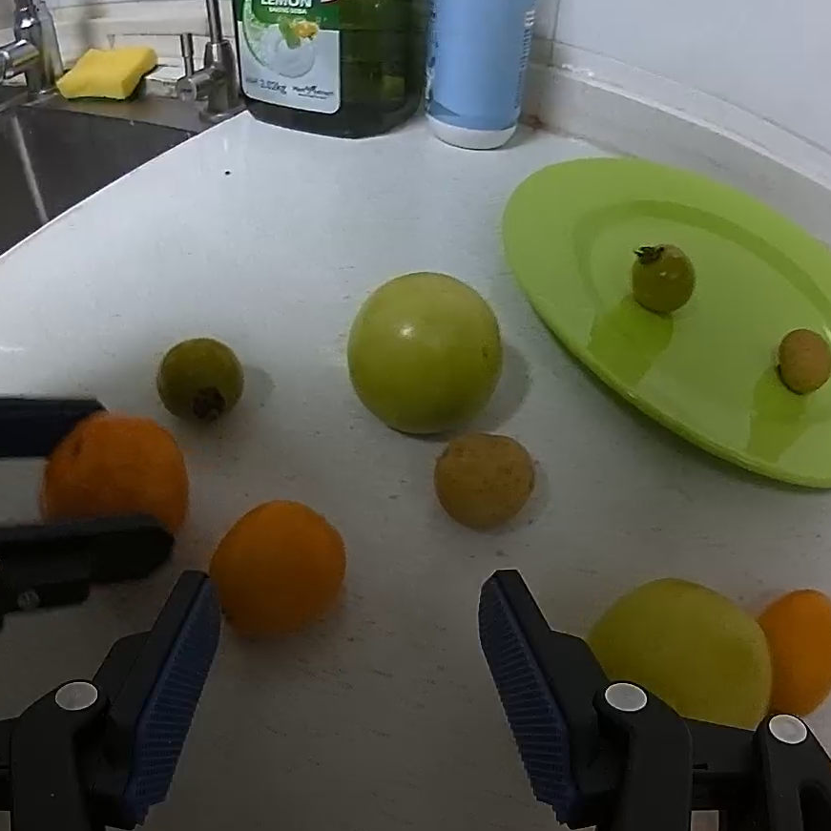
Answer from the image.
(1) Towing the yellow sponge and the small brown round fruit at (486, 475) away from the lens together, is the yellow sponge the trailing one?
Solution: no
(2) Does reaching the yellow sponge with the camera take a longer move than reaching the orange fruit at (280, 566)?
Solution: yes
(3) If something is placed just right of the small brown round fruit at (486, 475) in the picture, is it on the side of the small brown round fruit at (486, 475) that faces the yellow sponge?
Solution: no
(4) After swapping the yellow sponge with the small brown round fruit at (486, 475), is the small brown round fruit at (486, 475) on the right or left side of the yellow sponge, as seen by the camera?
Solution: left
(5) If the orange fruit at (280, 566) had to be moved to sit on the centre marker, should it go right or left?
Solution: right
